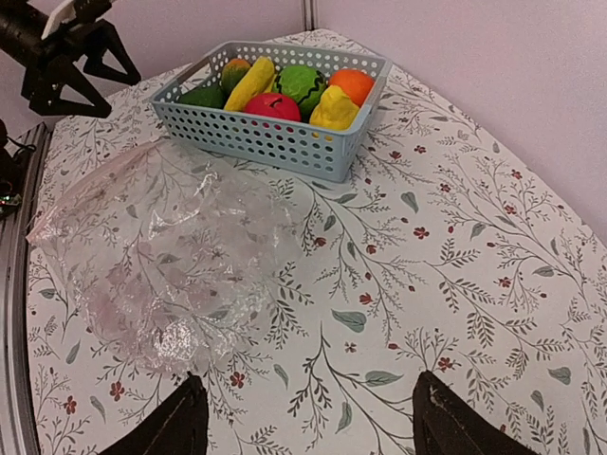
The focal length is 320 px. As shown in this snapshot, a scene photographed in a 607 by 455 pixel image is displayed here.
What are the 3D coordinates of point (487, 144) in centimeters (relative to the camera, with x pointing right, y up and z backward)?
(27.2, 12.1, -42.1)

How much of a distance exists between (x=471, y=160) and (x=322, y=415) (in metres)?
0.37

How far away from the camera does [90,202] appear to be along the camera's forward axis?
39.4cm

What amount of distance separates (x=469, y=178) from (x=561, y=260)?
0.518 ft

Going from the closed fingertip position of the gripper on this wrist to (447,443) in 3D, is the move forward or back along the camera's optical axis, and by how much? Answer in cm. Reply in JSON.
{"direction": "back", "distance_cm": 2.8}

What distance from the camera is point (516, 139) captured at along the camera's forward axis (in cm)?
40.8

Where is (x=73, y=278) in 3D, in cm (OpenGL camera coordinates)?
(-28.0, -6.4, -31.9)

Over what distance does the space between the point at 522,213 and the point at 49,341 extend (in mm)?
583

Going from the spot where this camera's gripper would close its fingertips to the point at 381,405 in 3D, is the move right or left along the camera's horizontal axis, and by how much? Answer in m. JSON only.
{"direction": "right", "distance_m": 0.062}

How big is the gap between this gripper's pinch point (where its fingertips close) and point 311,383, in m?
0.18

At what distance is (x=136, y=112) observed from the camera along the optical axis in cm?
53.0

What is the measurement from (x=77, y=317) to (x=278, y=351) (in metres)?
0.23

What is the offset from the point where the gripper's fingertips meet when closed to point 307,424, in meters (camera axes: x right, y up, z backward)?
(0.001, -0.109, -0.135)

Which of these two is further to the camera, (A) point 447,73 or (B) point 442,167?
(A) point 447,73

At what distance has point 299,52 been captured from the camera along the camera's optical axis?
46.5 centimetres

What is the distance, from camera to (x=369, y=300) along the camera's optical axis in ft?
0.96

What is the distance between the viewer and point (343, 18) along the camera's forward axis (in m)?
0.65

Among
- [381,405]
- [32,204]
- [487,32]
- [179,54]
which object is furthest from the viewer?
[179,54]

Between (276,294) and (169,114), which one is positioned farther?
(169,114)

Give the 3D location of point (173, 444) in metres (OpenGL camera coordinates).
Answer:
(-0.034, -0.057, -0.066)

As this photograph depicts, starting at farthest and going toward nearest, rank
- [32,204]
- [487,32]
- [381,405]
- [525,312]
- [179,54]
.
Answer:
[179,54], [32,204], [487,32], [525,312], [381,405]

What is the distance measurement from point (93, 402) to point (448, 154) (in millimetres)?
513

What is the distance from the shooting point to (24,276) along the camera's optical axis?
324mm

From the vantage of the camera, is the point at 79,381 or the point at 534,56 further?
the point at 534,56

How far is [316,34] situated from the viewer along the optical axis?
696 millimetres

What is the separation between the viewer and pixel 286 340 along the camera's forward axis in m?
0.27

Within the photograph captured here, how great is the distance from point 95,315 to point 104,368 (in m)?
0.06
